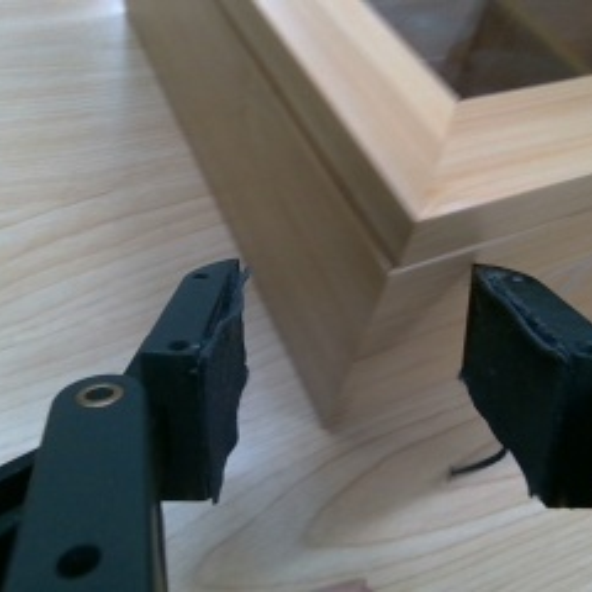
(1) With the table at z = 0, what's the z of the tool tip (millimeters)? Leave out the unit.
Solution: 50
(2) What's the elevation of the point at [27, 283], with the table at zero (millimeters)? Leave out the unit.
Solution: 0
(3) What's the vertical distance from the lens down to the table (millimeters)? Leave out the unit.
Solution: 146
